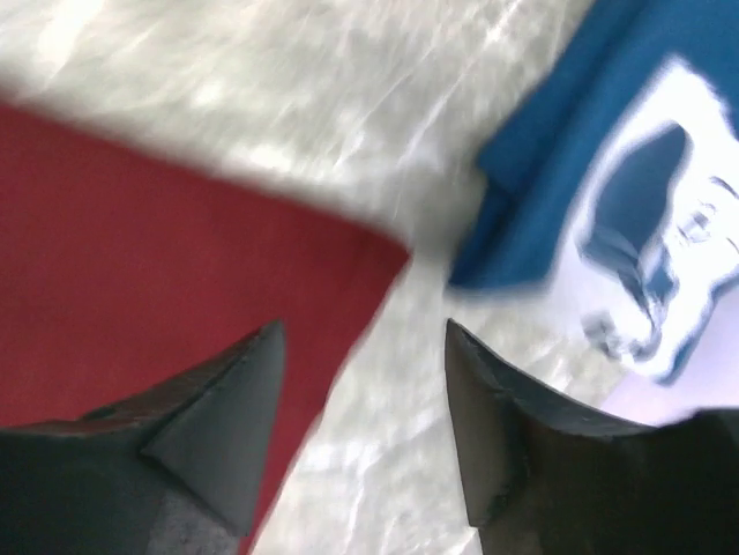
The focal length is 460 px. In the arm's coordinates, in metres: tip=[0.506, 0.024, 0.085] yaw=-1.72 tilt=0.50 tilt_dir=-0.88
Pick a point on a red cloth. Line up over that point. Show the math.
Red cloth: at (142, 263)
Where the gripper would land: (313, 242)
Error right in the image ≈ -0.072 m
Error up in the image ≈ 0.002 m
Image right, in the arm's axes = (cos(yaw), sin(yaw)) = (cos(-1.72), sin(-1.72)) = (-0.149, -0.989)
Image up, in the arm's axes = (-sin(yaw), cos(yaw)) = (0.989, -0.149)
Move = error right × image right + error up × image up = -0.072 × (-0.149, -0.989) + 0.002 × (0.989, -0.149) = (0.013, 0.071) m
Goal = tip + move = (0.506, 0.024) + (0.013, 0.071) = (0.519, 0.095) m
Distance to move = √(0.013² + 0.071²) = 0.072 m
Already lined up (within 0.02 m)? 0.072 ≥ 0.02, so no
